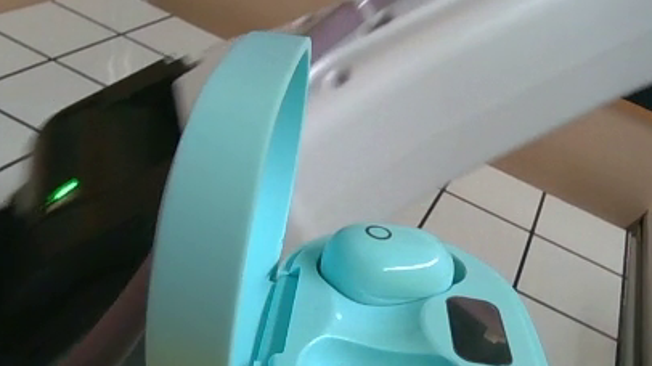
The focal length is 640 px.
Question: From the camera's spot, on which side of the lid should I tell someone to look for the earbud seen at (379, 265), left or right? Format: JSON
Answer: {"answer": "right"}

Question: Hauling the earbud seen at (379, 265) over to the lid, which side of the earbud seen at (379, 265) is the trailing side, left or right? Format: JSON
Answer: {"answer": "right"}

